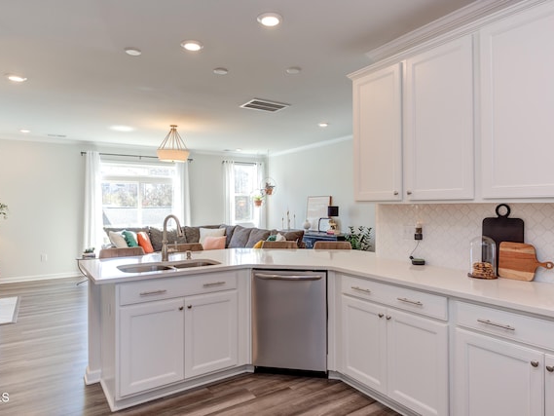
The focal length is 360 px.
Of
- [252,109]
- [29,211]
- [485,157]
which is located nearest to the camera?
[485,157]

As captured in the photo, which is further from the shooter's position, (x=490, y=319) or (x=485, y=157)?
(x=485, y=157)

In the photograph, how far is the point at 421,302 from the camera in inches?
80.4

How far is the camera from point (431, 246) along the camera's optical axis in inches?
106

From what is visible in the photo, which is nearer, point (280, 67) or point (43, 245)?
point (280, 67)

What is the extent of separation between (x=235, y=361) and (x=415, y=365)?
1354 millimetres

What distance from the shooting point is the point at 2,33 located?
265 centimetres

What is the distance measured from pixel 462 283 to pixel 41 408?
2775 mm

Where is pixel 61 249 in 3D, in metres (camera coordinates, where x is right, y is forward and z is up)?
(-3.98, 6.87, -0.77)

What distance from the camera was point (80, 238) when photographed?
23.0 feet

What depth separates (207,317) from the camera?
105 inches

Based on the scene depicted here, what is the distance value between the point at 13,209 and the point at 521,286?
7.50m

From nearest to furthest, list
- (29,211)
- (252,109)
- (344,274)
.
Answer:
1. (344,274)
2. (252,109)
3. (29,211)

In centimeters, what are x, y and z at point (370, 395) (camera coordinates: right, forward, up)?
(64, 248, -128)

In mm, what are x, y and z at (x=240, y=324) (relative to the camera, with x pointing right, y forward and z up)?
(-276, 2818, -902)

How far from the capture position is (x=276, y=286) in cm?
277

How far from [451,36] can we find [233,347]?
2615 mm

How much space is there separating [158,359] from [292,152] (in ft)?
20.7

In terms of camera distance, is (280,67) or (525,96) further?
(280,67)

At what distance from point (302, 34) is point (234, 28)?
490mm

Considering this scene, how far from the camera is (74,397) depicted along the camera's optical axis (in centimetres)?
258

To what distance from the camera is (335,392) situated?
2.56 metres

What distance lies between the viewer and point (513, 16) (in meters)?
1.91
